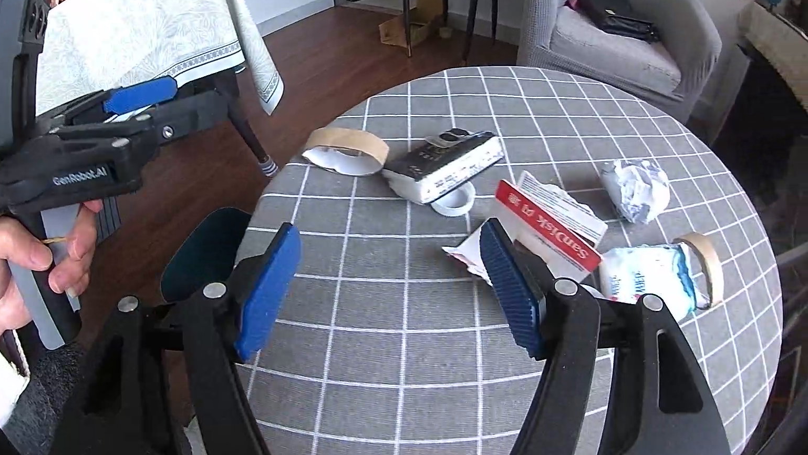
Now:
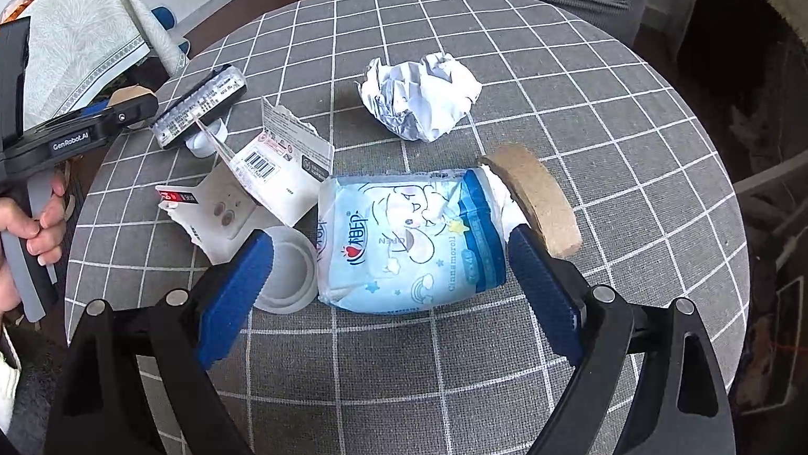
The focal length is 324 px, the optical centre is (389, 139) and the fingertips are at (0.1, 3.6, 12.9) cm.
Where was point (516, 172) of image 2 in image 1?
[700, 248]
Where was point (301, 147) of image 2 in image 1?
[568, 221]
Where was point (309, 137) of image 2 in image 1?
[581, 215]
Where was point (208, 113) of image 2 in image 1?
[471, 176]
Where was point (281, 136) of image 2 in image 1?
[544, 209]
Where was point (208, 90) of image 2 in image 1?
[478, 156]
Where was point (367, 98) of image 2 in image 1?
[611, 189]
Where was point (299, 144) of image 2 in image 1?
[567, 219]
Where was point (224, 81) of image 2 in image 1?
[491, 150]
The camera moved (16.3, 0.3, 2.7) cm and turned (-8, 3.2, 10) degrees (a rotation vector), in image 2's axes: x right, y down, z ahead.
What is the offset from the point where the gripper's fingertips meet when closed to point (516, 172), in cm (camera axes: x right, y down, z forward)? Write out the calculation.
Same point in image 1: (700, 248)
Lens distortion: too large to triangulate
Estimated depth ≈ 11.1 cm
Right of the camera ≈ 4.6 cm
Down from the camera ≈ 1.2 cm
From the fingertips = (right, down, depth) - fingertips = (4.6, 1.2, 11.1) - (0.1, 3.6, 12.9) = (4.5, -2.4, -1.8) cm
Is that point where the fingertips would close? no
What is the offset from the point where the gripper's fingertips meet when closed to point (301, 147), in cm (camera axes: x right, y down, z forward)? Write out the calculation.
Same point in image 1: (568, 221)
Lens distortion: too large to triangulate
Estimated depth ≈ 17.2 cm
Right of the camera = (x - centre x) * depth / focal length = (301 - 389) * 17.2 / 324 = -4.7 cm
Down from the camera = (y - centre y) * depth / focal length = (147 - 139) * 17.2 / 324 = 0.4 cm
From the fingertips = (right, down, depth) - fingertips = (-4.7, 0.4, 17.2) - (0.1, 3.6, 12.9) = (-4.8, -3.2, 4.3) cm
Is that point where the fingertips would close? no
